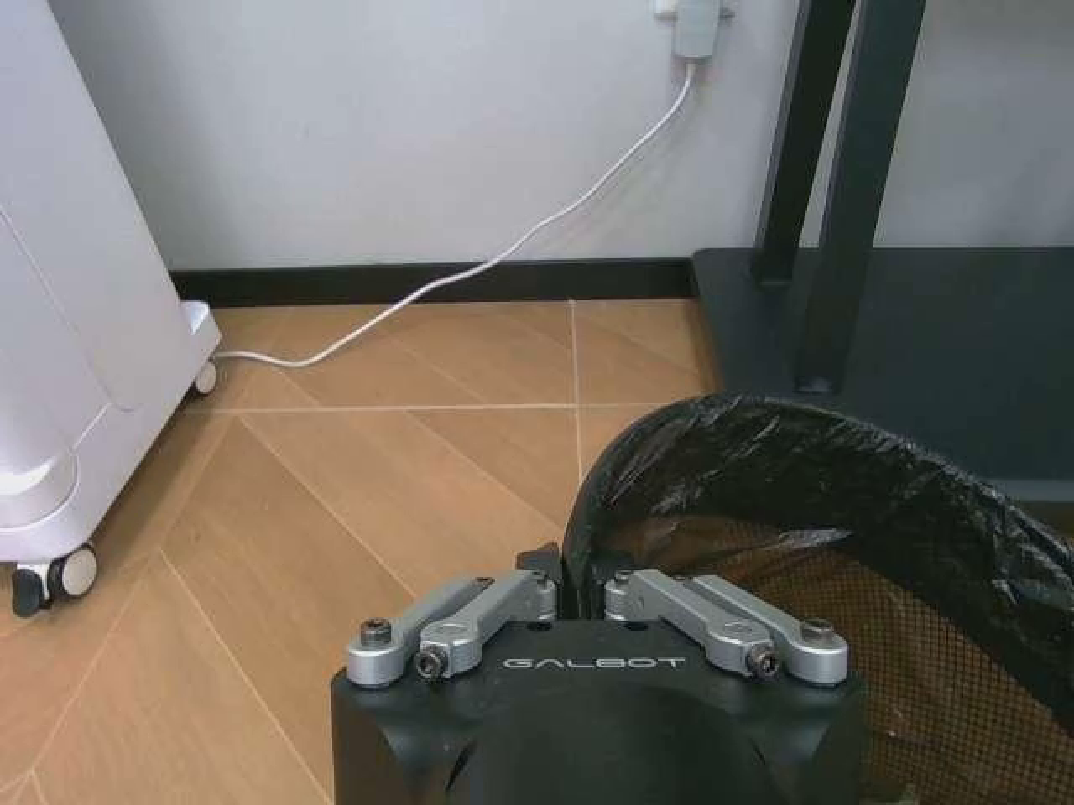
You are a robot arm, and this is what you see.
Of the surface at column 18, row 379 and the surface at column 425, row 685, the surface at column 425, row 685 is higher.
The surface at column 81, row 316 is 8.1 inches above the floor.
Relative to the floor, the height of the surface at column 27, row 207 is 11.8 inches.
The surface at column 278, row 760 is 0.0 inches above the floor.
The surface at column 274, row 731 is 0.0 inches above the floor.
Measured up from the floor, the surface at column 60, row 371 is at 7.3 inches.
